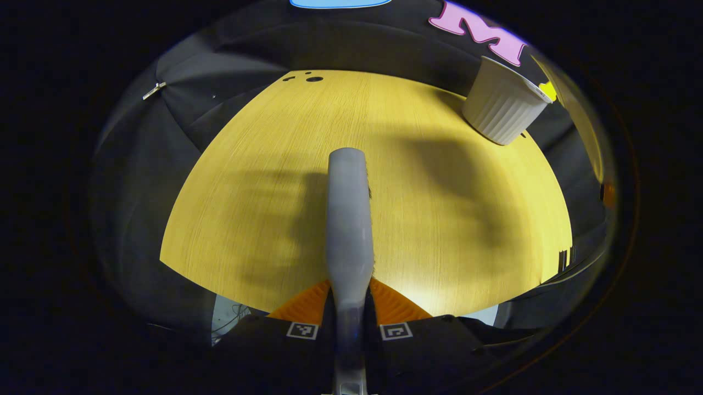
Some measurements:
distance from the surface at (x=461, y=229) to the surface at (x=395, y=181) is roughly 12.0 centimeters
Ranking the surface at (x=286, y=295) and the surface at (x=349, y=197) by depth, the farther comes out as the surface at (x=286, y=295).
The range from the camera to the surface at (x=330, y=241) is 11.8 centimeters.
